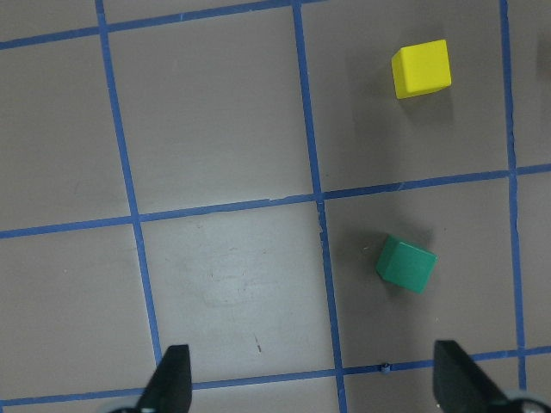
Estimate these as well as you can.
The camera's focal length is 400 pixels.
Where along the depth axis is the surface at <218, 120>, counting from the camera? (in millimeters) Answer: ~503 millimeters.
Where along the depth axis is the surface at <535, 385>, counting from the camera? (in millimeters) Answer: ~531 millimeters.
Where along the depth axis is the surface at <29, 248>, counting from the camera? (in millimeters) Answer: ~532 millimeters.
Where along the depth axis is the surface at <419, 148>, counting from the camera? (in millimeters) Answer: ~498 millimeters.
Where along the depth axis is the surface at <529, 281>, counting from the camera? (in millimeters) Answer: ~514 millimeters.
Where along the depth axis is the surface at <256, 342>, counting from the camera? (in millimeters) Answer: ~537 millimeters.
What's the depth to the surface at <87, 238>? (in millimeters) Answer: ~528 millimeters.
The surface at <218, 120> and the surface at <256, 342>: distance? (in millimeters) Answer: ~296 millimeters.
